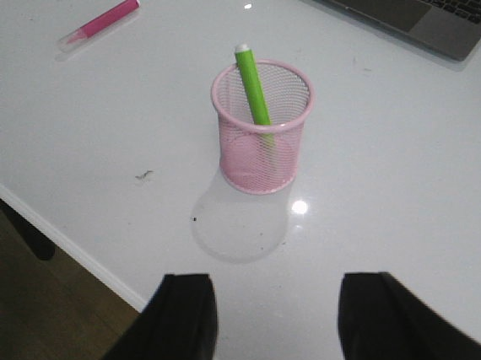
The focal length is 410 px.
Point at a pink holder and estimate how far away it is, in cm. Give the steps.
Location: (259, 153)
Opposite edges: (219, 132), (304, 121)
Span in the image = √((304 - 219)² + (132 - 121)²) = 86 px
Real span ≈ 7.5 cm
Depth = focal length × real span / span in the image = 410 × 7.5 / 86 = 35.8 cm
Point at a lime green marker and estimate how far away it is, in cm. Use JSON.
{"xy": [245, 56], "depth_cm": 35.7}
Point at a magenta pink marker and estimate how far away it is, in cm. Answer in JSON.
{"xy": [73, 40], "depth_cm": 52.7}
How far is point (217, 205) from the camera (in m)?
0.404
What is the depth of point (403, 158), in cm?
45.0
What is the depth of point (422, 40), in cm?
55.6
